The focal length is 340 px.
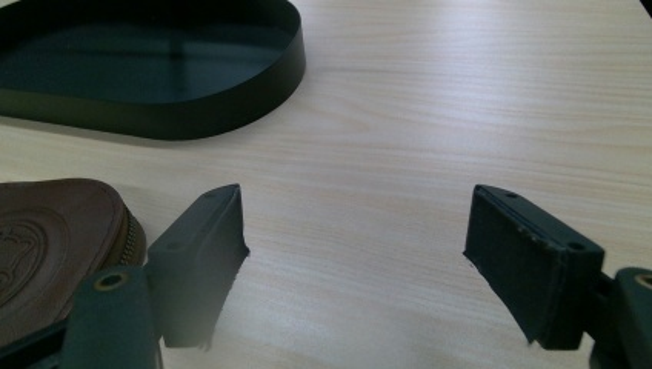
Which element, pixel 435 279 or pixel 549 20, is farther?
pixel 549 20

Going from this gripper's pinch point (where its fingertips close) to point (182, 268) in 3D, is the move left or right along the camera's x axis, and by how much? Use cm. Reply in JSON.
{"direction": "left", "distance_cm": 3.7}

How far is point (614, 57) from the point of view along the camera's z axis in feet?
0.763

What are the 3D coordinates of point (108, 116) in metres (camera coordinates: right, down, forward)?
(-0.136, -0.043, 0.208)

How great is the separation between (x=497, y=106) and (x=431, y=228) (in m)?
0.104

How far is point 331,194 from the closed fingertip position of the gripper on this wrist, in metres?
0.066

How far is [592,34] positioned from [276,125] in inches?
9.82

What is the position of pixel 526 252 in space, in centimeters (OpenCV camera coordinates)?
(4.4, 1.5, 7.2)

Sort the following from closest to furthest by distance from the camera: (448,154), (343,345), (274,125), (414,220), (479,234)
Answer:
1. (479,234)
2. (343,345)
3. (414,220)
4. (448,154)
5. (274,125)

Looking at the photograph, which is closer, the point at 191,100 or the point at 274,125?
the point at 191,100

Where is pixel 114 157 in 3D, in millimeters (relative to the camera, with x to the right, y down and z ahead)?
(-132, -17, 207)

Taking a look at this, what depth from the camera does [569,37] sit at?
253 millimetres

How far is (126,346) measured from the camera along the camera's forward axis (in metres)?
0.048

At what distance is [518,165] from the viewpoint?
0.593 ft

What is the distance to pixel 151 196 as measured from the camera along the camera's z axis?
18.6 cm

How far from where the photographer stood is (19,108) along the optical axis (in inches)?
8.99

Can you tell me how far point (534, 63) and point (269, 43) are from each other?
20.0cm

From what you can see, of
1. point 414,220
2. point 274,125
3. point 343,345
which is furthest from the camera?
point 274,125

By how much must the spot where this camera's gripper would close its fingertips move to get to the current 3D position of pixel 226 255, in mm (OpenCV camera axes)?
(-35, 12, -25)

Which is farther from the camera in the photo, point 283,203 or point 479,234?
point 283,203

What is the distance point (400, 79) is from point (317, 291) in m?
0.161

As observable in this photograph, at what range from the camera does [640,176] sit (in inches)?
6.71

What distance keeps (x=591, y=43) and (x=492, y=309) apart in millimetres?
229

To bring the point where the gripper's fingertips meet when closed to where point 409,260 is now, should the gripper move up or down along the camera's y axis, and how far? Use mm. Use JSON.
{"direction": "down", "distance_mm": 28}

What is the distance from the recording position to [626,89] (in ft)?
0.695

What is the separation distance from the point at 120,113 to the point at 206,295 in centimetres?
17.4

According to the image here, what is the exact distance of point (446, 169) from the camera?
18.3 cm
